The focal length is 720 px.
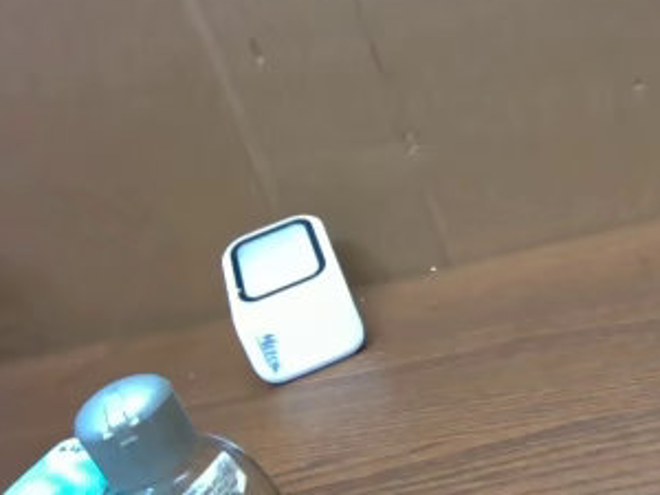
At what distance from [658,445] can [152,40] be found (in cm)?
52.5

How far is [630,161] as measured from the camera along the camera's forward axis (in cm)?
55.8

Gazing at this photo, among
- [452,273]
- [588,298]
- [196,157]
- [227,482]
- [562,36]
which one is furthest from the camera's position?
[196,157]

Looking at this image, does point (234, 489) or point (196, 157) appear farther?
point (196, 157)

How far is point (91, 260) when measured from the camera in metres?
0.785

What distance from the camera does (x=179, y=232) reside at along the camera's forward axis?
73.3cm

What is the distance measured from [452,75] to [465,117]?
0.116ft

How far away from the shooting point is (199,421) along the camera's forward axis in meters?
0.560

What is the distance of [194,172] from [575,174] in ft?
1.142

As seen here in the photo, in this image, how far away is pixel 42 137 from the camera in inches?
28.99

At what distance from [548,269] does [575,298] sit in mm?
60

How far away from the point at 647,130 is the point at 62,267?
60.0cm

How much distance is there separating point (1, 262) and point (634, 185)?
0.656 meters

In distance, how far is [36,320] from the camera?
0.847m

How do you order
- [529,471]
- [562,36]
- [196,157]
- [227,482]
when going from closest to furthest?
[227,482]
[529,471]
[562,36]
[196,157]

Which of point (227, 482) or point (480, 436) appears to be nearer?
point (227, 482)

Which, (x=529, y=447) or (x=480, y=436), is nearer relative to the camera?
(x=529, y=447)

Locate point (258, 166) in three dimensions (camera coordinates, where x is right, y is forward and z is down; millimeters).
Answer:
(-61, 673, -73)

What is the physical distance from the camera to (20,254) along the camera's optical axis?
811mm

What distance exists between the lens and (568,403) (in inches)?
15.65

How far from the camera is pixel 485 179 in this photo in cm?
60.6

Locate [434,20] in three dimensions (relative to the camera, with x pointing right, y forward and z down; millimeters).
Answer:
(84, 567, -178)

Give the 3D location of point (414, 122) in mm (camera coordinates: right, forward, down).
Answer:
(74, 607, -106)
